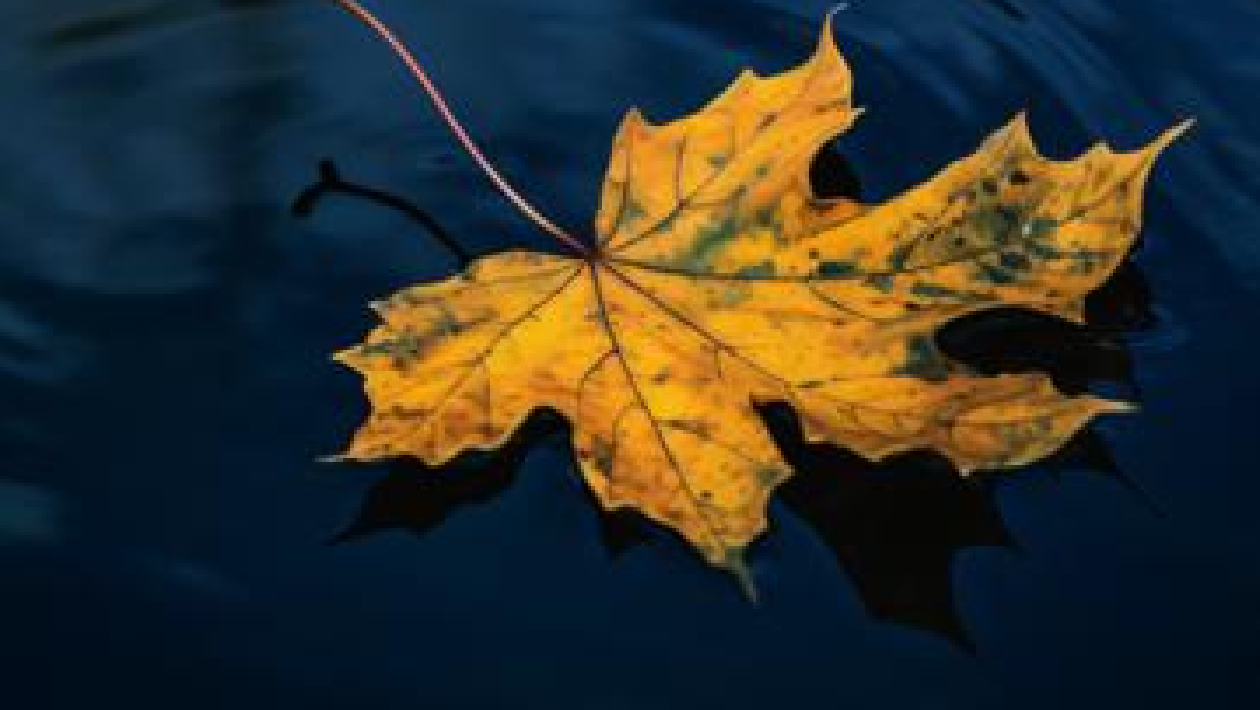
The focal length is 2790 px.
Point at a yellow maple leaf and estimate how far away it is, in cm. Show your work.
Location: (754, 309)
Edges: (348, 365), (1132, 239)
Apparent size = sqrt((1132 - 348)**2 + (365 - 239)**2) = 794 px
Physical size ~ 11.0 cm
Distance = focal length * physical size / apparent size = 2790 * 11.0 / 794 = 38.7 cm
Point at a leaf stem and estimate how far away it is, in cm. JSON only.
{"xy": [435, 99], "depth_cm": 43.1}
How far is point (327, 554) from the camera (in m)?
0.380
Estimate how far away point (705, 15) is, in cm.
47.6
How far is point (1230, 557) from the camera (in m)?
0.372
